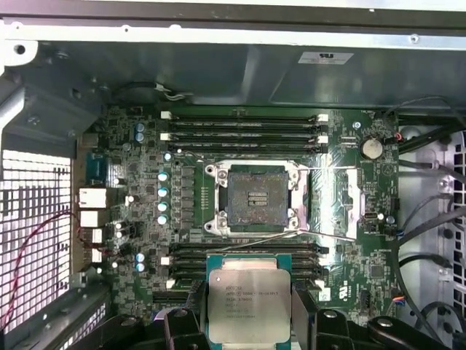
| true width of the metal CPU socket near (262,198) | 5.8cm. |
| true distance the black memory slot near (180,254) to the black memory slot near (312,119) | 18.2cm. |
